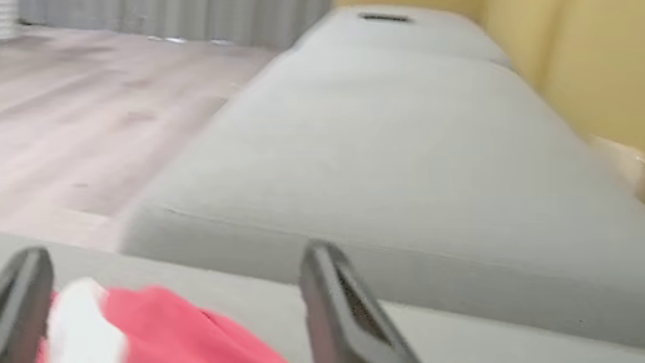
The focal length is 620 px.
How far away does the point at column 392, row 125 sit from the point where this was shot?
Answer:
about 0.859 meters
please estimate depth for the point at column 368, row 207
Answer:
about 0.637 meters
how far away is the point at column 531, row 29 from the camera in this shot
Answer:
about 1.681 meters
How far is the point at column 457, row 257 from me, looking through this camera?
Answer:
about 0.601 meters
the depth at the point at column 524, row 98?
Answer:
about 1.200 meters
